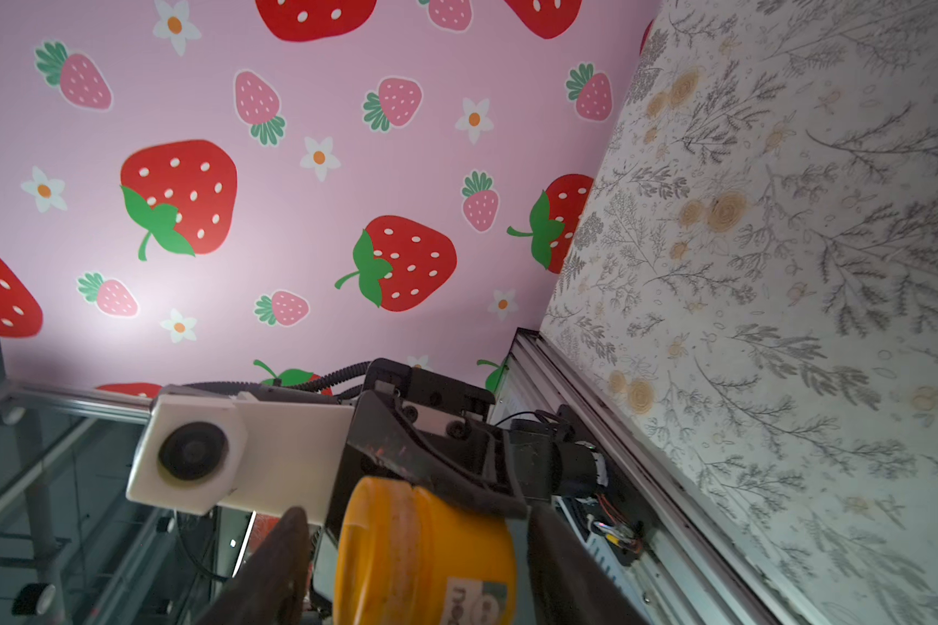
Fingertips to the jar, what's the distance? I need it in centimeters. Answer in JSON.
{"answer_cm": 1.9}

